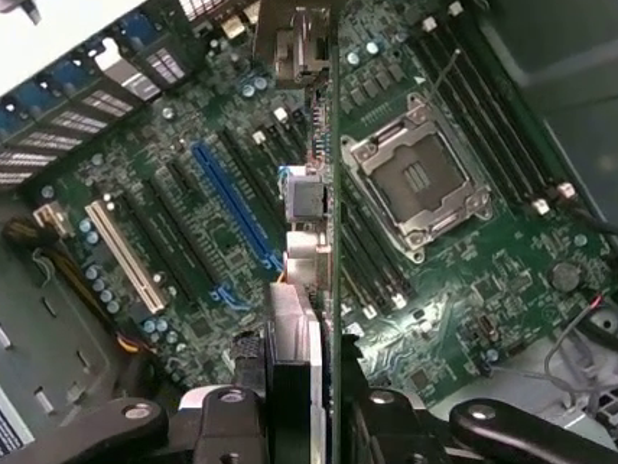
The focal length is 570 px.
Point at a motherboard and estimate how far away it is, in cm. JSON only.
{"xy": [464, 266], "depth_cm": 39.3}
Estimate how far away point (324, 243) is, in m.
0.139
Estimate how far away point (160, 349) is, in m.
0.394
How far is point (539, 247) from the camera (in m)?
0.393
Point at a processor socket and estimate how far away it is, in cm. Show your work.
Position in the image: (423, 190)
Edges: (384, 125), (448, 229)
Size in the image = √((448 − 384)² + (229 − 125)²) = 122 px
Actual size ≈ 8.3 cm
Distance from the camera = focal length × actual size / size in the image = 570 × 8.3 / 122 = 38.8 cm
